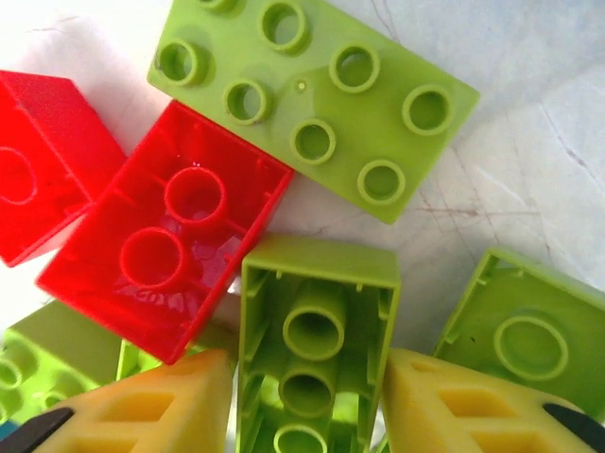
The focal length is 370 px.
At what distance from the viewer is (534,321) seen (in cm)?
7.9

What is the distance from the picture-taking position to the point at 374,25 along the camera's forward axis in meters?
0.08

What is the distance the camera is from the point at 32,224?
0.09 meters

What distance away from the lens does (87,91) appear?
0.312ft

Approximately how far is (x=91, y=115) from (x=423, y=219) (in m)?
0.09

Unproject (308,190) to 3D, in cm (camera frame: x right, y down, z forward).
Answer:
(0.3, -0.9, 9.2)

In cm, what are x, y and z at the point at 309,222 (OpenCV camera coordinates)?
(0.3, -0.1, 9.4)

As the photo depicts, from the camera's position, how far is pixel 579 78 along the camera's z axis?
75mm

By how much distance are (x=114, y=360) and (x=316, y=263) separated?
72 millimetres

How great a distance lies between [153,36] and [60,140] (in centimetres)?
3.3

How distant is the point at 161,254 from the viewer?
0.09 m

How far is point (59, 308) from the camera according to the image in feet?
0.36

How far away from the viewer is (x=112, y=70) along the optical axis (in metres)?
0.09

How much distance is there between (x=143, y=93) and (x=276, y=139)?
39 mm

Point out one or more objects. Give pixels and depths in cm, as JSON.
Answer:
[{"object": "upturned red brick", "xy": [170, 236], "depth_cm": 8.0}, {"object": "upside-down oblong lime green brick", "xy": [317, 326], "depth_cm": 8.5}, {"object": "studded green brick", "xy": [312, 104], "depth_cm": 7.7}]
